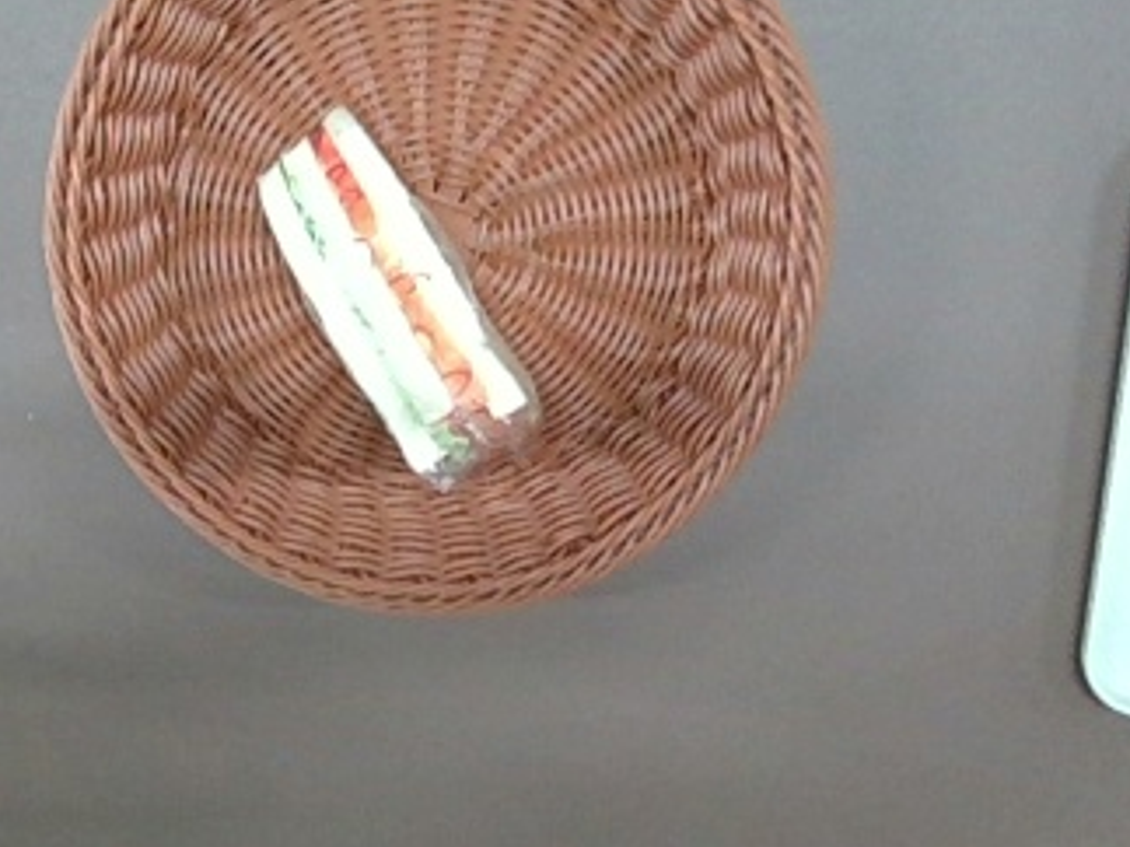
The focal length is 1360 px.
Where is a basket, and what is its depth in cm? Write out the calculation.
Position in the image: (673, 257)
Opposite edges: (47, 210), (827, 210)
Span in pixels = 827 - 47 = 780 px
True span ~ 29.1 cm
Distance from the camera = focal length * true span / span in pixels = 1360 * 29.1 / 780 = 50.7 cm
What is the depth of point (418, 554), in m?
0.571
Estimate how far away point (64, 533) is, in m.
0.609
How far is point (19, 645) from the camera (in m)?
0.629
